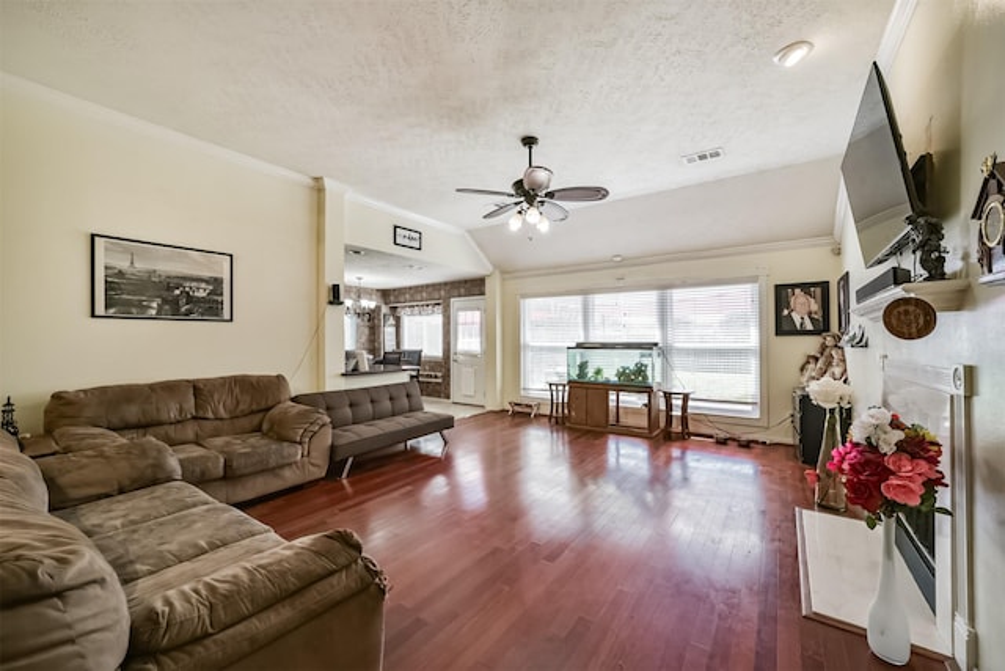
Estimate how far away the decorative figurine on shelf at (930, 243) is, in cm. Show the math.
Opposite edges: (923, 214), (935, 280)
True span ≈ 25.1 cm
Span in pixels = sqrt((935 - 923)^2 + (280 - 214)^2) = 67 px
Focal length ≈ 410 px
Depth = focal length * true span / span in pixels = 410 * 25.1 / 67 = 153.6 cm
